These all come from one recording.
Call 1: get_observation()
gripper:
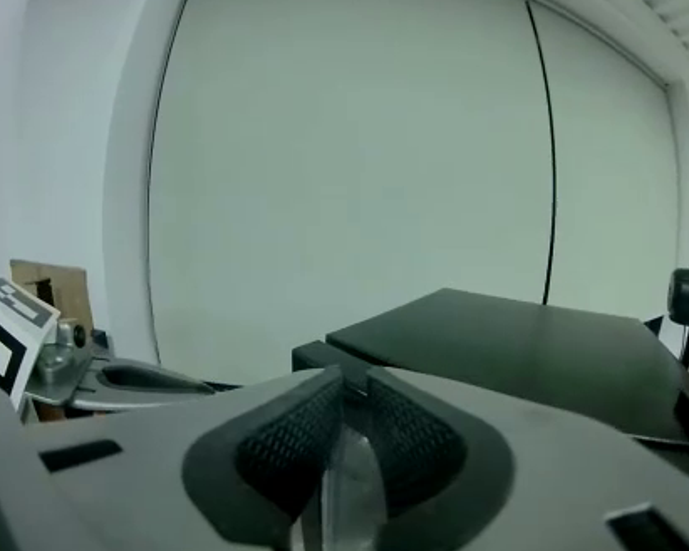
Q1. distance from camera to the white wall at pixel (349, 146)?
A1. Looks like 85.2 cm.

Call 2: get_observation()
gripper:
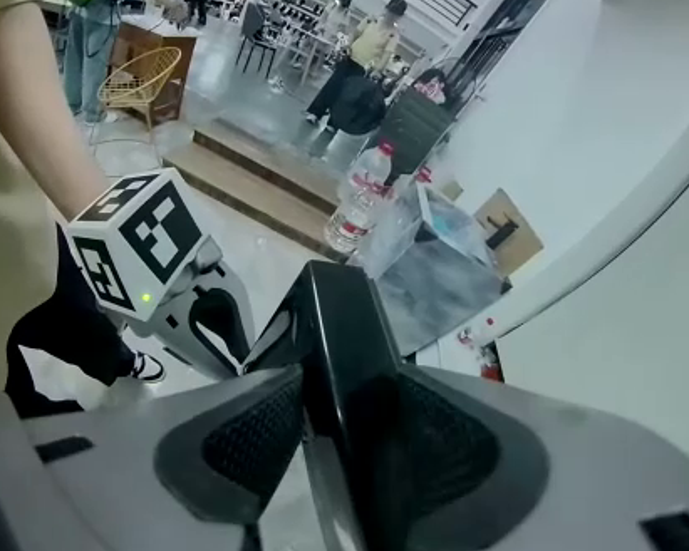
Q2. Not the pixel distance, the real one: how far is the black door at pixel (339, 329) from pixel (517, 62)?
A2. It comes to 295.6 cm.

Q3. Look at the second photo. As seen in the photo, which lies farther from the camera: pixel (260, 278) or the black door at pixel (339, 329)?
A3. Pixel (260, 278) is deeper.

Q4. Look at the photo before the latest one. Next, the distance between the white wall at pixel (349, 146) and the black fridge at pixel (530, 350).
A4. approx 85.0 cm

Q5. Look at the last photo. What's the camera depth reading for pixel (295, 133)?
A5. It's roughly 218.9 cm from the lens.

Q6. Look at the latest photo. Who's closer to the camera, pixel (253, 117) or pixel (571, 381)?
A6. Pixel (571, 381), by the look of it.

